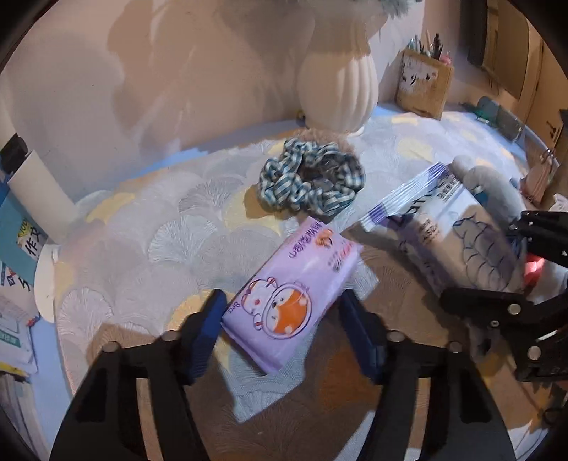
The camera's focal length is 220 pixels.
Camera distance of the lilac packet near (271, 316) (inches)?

Estimated at 4 in.

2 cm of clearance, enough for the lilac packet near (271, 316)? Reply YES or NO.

NO

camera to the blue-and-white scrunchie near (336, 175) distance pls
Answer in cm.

The camera is 14 cm from the blue-and-white scrunchie near (336, 175).

